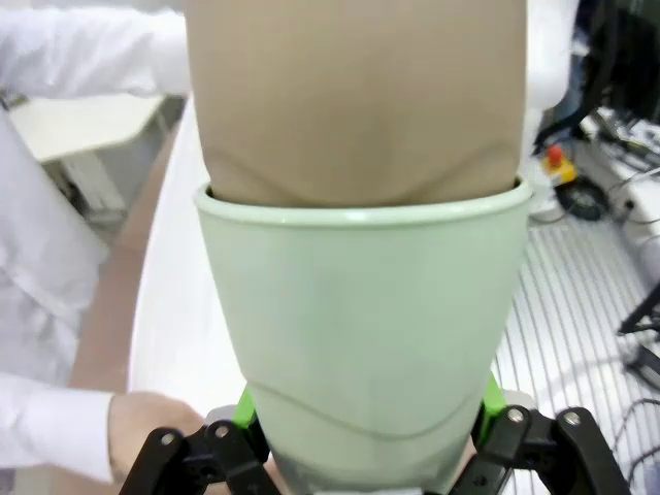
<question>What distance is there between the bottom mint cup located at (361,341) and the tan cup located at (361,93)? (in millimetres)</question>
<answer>approximately 42 millimetres</answer>
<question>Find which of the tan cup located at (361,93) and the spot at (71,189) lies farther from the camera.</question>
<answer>the spot at (71,189)</answer>
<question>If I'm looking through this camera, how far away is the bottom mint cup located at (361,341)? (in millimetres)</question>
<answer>approximately 65 millimetres</answer>
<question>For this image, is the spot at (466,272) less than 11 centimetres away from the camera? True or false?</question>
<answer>true</answer>
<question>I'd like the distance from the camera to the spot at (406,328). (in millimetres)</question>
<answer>approximately 64 millimetres</answer>
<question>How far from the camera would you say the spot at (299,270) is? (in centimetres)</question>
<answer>approximately 6.1 centimetres</answer>
